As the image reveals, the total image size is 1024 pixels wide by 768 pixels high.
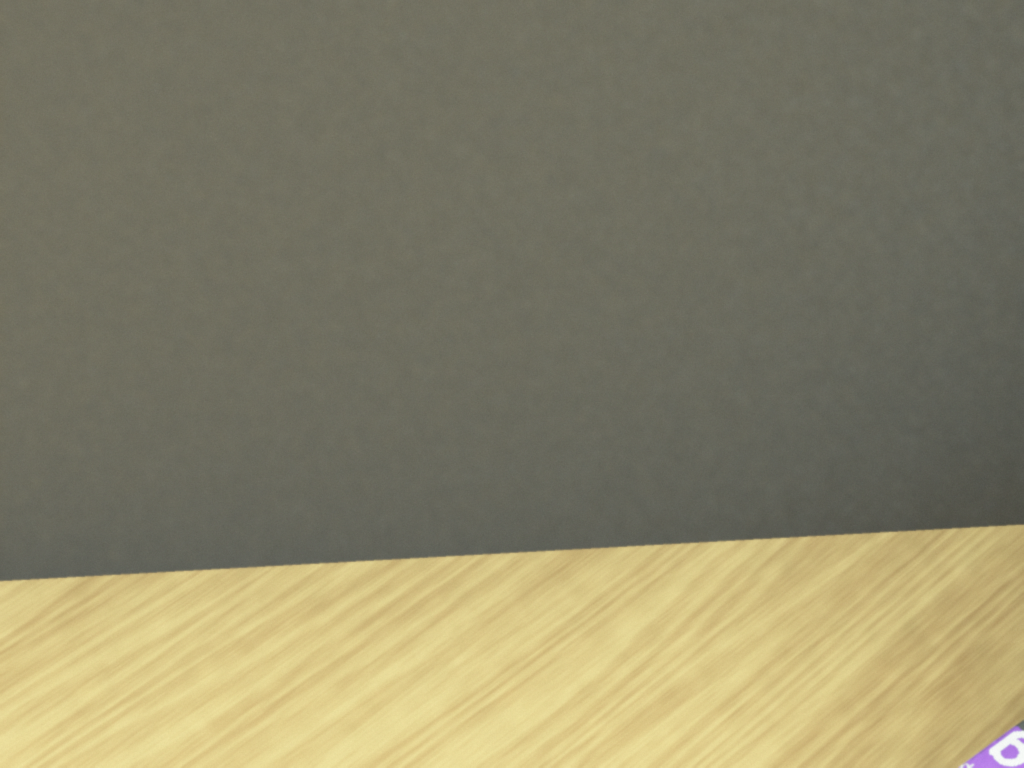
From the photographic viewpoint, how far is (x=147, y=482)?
23.95 inches

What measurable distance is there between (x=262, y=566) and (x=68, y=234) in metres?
0.13

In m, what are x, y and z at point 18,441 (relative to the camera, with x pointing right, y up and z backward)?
(-0.121, -0.014, -0.593)

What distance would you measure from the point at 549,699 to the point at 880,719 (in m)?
0.08

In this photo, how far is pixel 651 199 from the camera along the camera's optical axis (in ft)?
1.82

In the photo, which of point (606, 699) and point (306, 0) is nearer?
point (306, 0)

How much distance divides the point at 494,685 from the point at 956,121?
18.4 cm

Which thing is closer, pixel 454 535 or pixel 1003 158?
pixel 1003 158

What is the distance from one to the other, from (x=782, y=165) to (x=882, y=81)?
0.03m

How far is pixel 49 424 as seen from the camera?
1.933 feet

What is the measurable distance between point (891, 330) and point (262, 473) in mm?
161

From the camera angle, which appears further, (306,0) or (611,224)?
(611,224)

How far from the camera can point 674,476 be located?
0.63m

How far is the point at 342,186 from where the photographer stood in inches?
21.32

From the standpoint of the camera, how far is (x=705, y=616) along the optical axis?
630 mm

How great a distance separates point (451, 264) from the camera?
1.846ft

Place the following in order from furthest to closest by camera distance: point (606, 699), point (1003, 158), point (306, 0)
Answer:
point (606, 699)
point (1003, 158)
point (306, 0)

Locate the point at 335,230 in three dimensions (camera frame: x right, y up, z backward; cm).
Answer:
(-4.0, 3.5, -55.1)

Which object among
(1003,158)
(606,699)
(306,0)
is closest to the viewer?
(306,0)

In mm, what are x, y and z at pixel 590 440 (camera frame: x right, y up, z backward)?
(20, -14, -613)

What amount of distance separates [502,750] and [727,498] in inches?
3.60

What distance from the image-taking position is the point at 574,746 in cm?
60.2

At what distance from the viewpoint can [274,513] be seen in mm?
622
